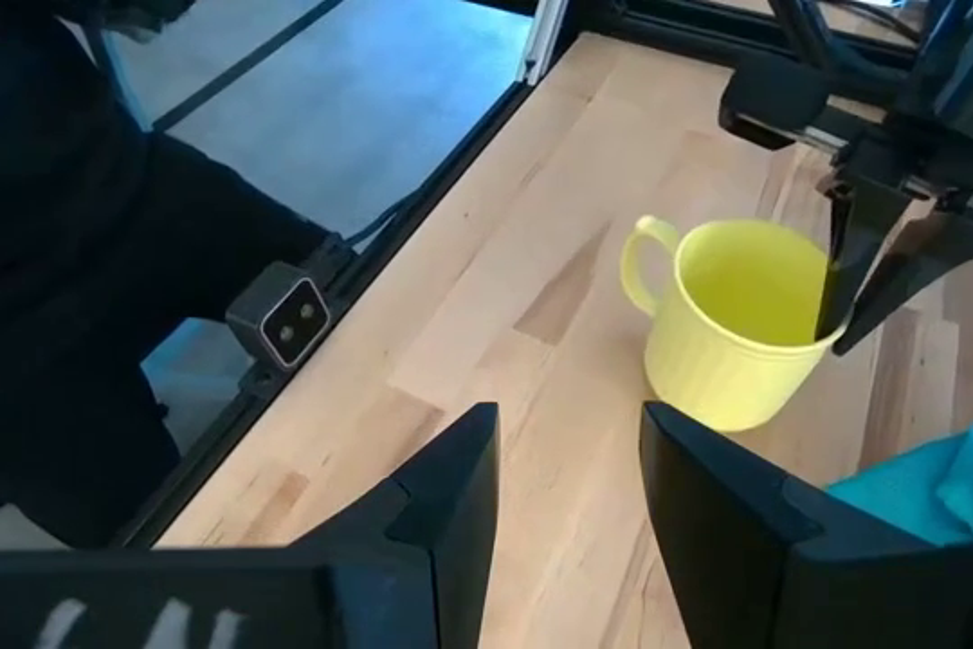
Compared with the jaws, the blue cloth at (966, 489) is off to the right.
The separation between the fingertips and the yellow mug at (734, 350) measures 177 mm.
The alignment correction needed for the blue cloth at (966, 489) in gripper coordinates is 212 mm to the right and 123 mm down.
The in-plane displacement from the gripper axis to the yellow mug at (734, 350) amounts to 85 mm to the right and 47 mm down.
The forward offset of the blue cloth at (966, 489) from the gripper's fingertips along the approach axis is 147 mm.
